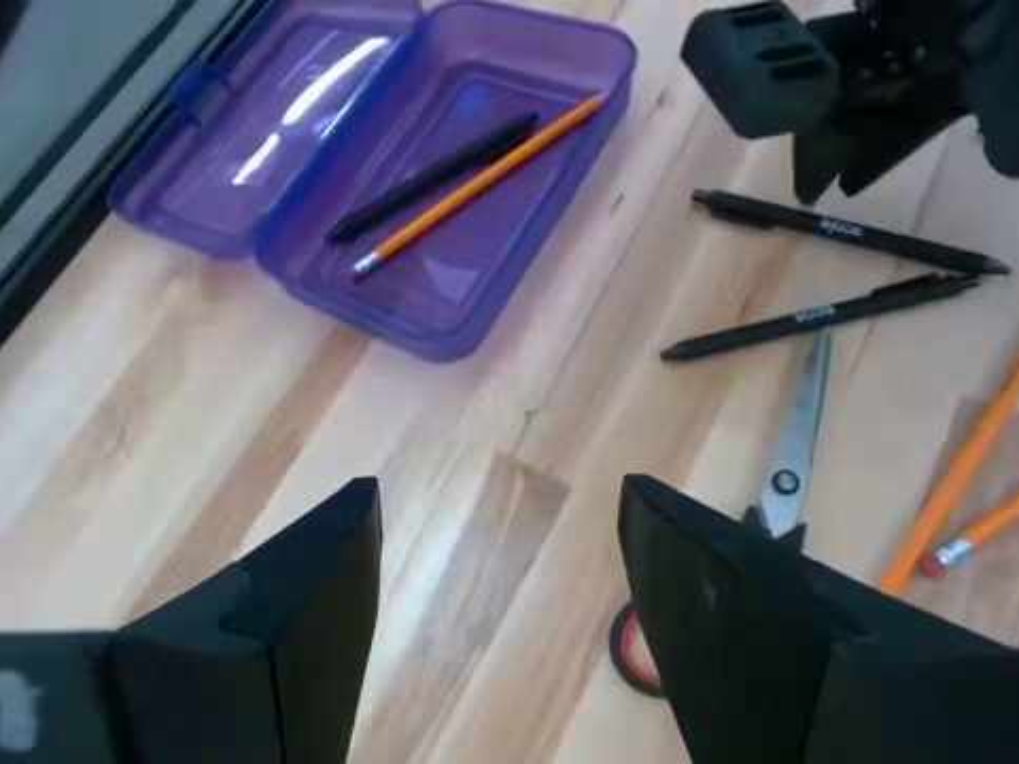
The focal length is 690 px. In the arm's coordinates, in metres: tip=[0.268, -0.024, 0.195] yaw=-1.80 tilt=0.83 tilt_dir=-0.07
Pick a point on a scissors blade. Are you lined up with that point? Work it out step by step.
Scissors blade: pixel (795, 442)
Spot straight below the gripper: (549, 648)
Gap right in the picture: about 0.114 m
Gap up in the picture: about 0.083 m
Picture right, in the arm's axes = (cos(yaw), sin(yaw)) = (cos(-1.80), sin(-1.80)) = (-0.227, -0.974)
Picture up, in the arm's axes = (-sin(yaw), cos(yaw)) = (0.974, -0.227)
Move = gap right * picture right + gap up * picture up = 0.114 * (-0.227, -0.974) + 0.083 * (0.974, -0.227) = (0.055, -0.130) m
New position = tip + move = (0.268, -0.024) + (0.055, -0.130) = (0.323, -0.154) m
Length of the move = sqrt(0.055^2 + (-0.130)^2) = 0.141 m
Lined up (within 0.02 m)? 0.141 >= 0.02, so no
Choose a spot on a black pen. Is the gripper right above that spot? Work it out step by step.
Black pen: pixel (733, 209)
Spot straight below the gripper: (549, 648)
Gap right in the picture: about 0.109 m
Gap up in the picture: about 0.211 m
Picture right, in the arm's axes = (cos(yaw), sin(yaw)) = (cos(-1.80), sin(-1.80)) = (-0.227, -0.974)
Picture up, in the arm's axes = (-sin(yaw), cos(yaw)) = (0.974, -0.227)
Move = gap right * picture right + gap up * picture up = 0.109 * (-0.227, -0.974) + 0.211 * (0.974, -0.227) = (0.181, -0.154) m
New position = tip + move = (0.268, -0.024) + (0.181, -0.154) = (0.449, -0.178) m
Length of the move = sqrt(0.181^2 + (-0.154)^2) = 0.238 m
Lined up (within 0.02 m)? 0.238 >= 0.02, so no
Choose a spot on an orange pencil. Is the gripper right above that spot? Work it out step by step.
Orange pencil: pixel (589, 107)
Spot straight below the gripper: (549, 648)
Gap right in the picture: about 0.042 m
Gap up in the picture: about 0.293 m
Picture right, in the arm's axes = (cos(yaw), sin(yaw)) = (cos(-1.80), sin(-1.80)) = (-0.227, -0.974)
Picture up, in the arm's axes = (-sin(yaw), cos(yaw)) = (0.974, -0.227)
Move = gap right * picture right + gap up * picture up = 0.042 * (-0.227, -0.974) + 0.293 * (0.974, -0.227) = (0.276, -0.107) m
New position = tip + move = (0.268, -0.024) + (0.276, -0.107) = (0.544, -0.131) m
Length of the move = sqrt(0.276^2 + (-0.107)^2) = 0.296 m
Lined up (within 0.02 m)? 0.296 >= 0.02, so no
